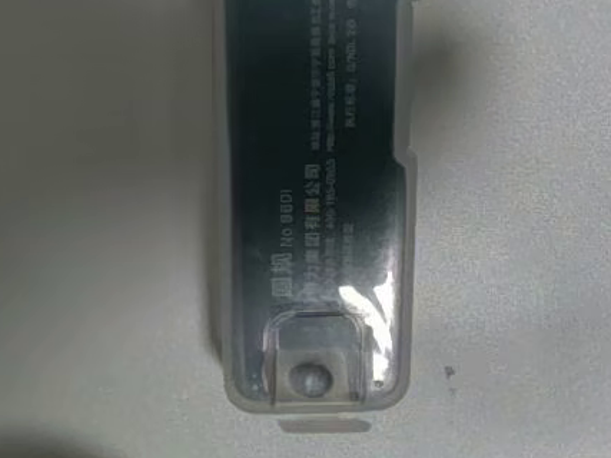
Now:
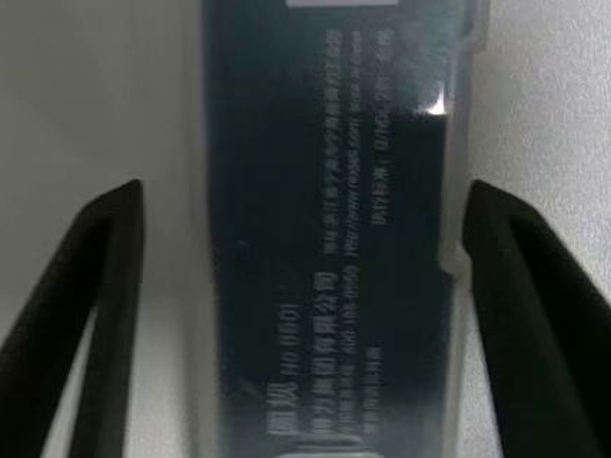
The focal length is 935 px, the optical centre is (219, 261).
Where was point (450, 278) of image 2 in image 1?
[401, 167]
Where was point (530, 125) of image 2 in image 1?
[456, 67]
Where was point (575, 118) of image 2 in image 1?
[489, 62]
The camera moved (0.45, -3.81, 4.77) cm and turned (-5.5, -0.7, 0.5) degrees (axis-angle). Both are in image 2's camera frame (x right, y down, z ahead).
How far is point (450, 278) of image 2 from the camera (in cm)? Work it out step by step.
In image 1: (401, 167)
Lens distortion: small
With the camera's turn undone = (401, 167) rotated by (5.5, 0.7, -0.5) degrees = (414, 73)
Disparity in y = 73 - 278 = -205 px
Pixels from centre = 73 - 261 = -188 px
Depth = (focal length * move down - pixels from centre * move ahead) / disparity = (935 * (-3.81) - (-188) * 4.77) / (-205) = (-3562.35 - (-896.76)) / (-205) = -2665.59 / (-205) = 13.0 cm
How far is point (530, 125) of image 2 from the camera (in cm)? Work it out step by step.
In image 1: (456, 67)
Lens distortion: small
With the camera's turn undone = (456, 67) rotated by (5.5, 0.7, -0.5) degrees = (472, -32)
Disparity in y = -32 - 125 = -157 px
Pixels from centre = -32 - 261 = -293 px
Depth = (focal length * move down - pixels from centre * move ahead) / disparity = (935 * (-3.81) - (-293) * 4.77) / (-157) = (-3562.35 - (-1397.61)) / (-157) = -2164.74 / (-157) = 13.8 cm
